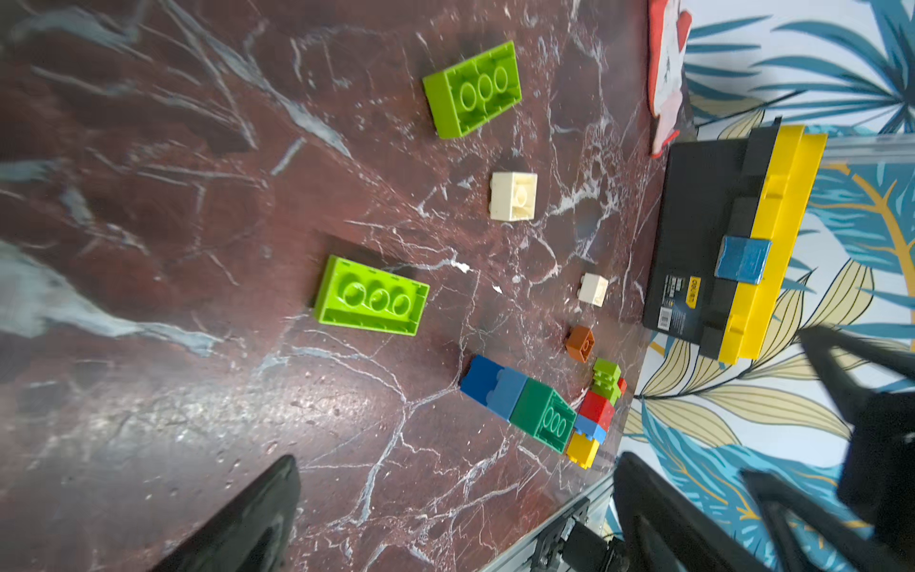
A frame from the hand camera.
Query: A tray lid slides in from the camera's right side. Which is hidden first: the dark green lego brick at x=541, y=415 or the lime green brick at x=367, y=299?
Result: The dark green lego brick
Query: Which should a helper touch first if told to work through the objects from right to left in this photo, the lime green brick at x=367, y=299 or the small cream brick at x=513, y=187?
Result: The small cream brick
